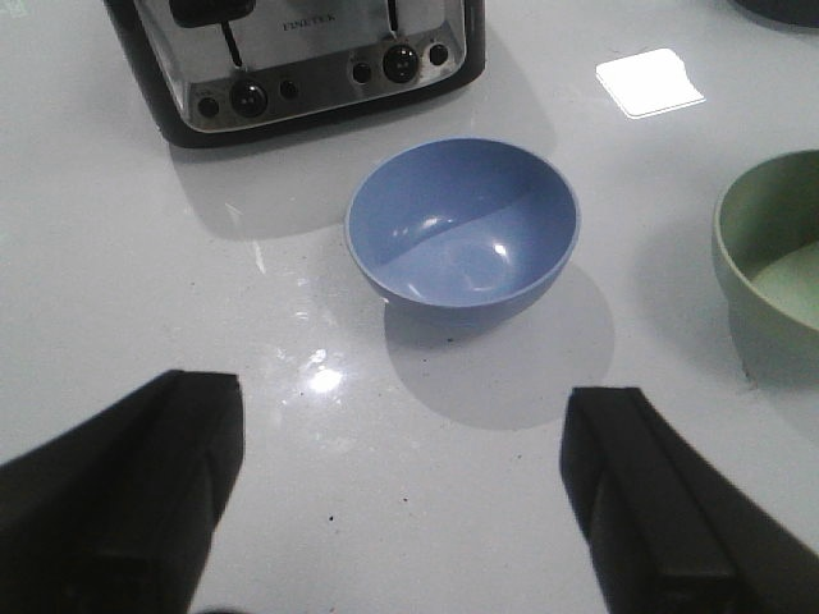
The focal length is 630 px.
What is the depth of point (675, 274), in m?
0.390
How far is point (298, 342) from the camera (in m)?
0.386
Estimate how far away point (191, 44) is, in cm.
42.7
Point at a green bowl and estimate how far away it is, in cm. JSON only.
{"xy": [773, 248], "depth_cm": 37.8}
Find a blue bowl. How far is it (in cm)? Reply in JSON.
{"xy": [461, 230], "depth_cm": 42.1}
